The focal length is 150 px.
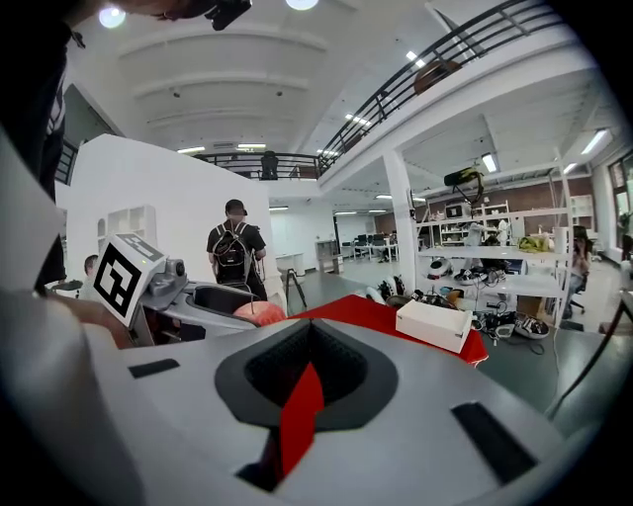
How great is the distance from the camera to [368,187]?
4.504 meters

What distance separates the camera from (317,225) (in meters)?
5.465

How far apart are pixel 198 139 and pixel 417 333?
27.230 feet

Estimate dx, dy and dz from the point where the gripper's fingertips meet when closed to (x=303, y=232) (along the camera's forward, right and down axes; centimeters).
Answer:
(520.6, -46.3, -67.4)

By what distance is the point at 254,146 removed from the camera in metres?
5.662

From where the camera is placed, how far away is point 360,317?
659 mm

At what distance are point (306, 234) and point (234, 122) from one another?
5303mm

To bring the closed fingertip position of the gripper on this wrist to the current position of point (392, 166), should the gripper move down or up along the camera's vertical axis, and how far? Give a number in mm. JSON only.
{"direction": "up", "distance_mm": 1371}

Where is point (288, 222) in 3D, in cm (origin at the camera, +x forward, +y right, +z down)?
(516.8, -98.4, -95.8)

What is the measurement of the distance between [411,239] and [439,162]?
261.3 cm

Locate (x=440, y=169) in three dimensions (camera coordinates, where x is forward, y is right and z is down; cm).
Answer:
(309.0, 338.8, -219.9)

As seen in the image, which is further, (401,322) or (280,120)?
(280,120)

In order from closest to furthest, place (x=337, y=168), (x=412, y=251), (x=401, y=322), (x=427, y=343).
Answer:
(x=427, y=343) < (x=401, y=322) < (x=412, y=251) < (x=337, y=168)

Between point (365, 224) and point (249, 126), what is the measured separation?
6578 mm

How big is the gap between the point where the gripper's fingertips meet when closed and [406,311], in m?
0.545

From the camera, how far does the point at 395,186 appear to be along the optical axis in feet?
6.807

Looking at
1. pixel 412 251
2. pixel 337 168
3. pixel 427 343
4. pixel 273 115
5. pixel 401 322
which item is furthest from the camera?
pixel 273 115

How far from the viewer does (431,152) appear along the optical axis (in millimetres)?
2340

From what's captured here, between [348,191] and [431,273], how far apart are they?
11.951ft

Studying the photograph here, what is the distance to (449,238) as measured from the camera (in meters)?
5.462

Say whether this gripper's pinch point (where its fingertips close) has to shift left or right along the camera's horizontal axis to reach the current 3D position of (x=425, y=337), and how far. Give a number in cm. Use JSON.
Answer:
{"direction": "right", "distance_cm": 37.1}

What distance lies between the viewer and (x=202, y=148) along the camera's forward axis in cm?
477.0

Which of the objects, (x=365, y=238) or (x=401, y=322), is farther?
(x=365, y=238)

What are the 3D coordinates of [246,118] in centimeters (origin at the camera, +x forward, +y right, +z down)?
(428.2, -263.9, -502.2)

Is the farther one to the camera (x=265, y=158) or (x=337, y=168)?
(x=265, y=158)

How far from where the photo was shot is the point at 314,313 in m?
0.760

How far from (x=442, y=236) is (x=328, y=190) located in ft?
19.603
